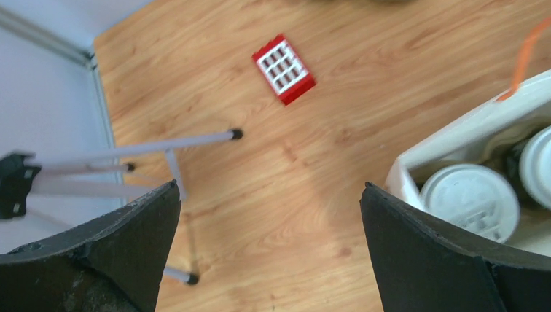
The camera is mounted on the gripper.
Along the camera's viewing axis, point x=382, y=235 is 121mm out.
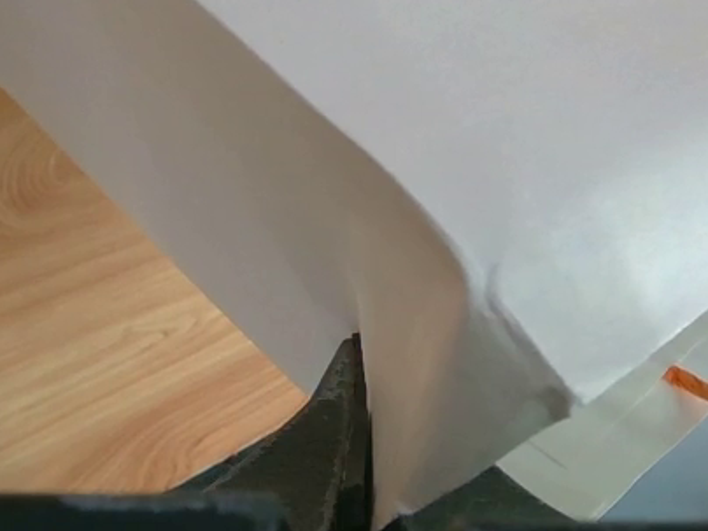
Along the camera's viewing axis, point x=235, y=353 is 385mm out.
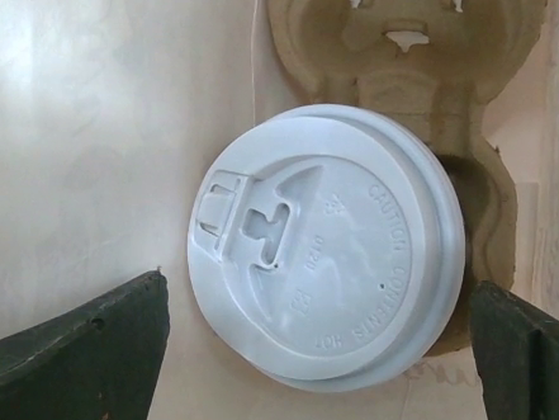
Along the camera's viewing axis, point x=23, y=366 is 89mm out.
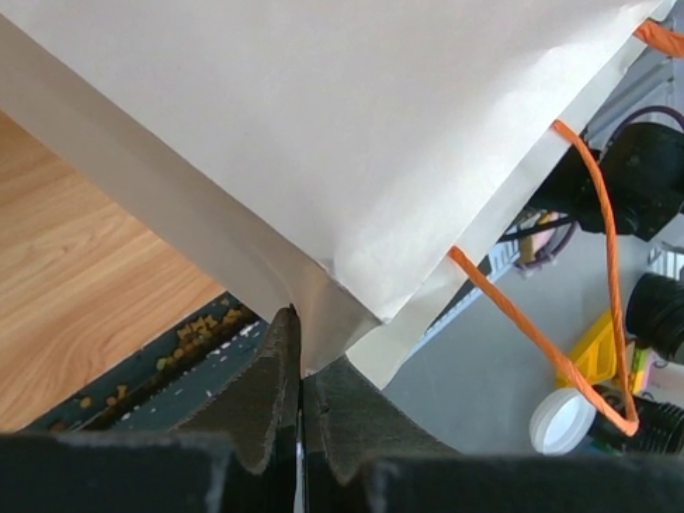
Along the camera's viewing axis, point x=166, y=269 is 369mm out.
